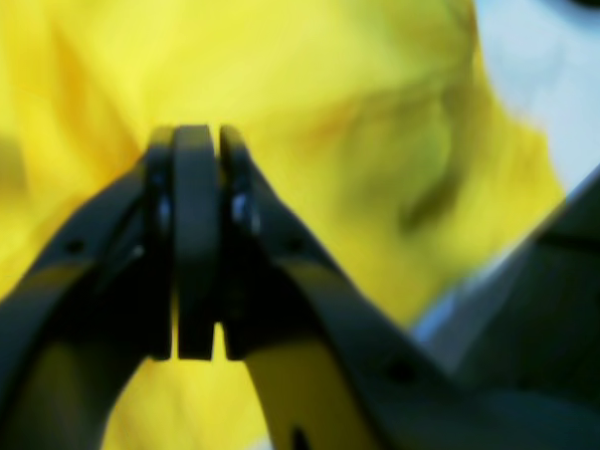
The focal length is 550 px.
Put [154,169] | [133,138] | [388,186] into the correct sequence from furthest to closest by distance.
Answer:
1. [388,186]
2. [133,138]
3. [154,169]

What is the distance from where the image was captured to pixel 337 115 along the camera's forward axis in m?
0.225

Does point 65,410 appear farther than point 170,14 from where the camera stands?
No

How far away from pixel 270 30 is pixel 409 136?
0.085m

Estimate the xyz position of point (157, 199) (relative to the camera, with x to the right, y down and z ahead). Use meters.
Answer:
(-0.025, -0.004, 0.093)

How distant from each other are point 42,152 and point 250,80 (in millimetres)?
79

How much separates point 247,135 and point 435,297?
0.426ft

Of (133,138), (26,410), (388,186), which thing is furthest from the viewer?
(388,186)

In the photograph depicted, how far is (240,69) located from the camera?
19.4 centimetres

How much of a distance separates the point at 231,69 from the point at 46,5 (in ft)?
0.219

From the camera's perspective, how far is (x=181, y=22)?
17.7cm

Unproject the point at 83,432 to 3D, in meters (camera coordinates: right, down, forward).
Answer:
(-0.033, 0.032, 0.082)

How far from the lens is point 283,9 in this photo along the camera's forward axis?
0.659ft

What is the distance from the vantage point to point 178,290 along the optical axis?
0.304 ft

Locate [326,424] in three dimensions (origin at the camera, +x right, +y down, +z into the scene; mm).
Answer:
(3, 25, 72)

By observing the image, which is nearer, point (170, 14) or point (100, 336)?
point (100, 336)

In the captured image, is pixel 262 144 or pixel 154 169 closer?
pixel 154 169

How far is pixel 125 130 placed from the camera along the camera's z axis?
0.559ft

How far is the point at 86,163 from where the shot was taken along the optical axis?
16.4 centimetres

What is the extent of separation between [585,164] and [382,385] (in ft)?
1.030

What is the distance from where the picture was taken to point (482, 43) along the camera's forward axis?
10.75 inches

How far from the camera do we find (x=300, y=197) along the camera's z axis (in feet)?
0.733

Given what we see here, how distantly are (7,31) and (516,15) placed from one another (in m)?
0.240
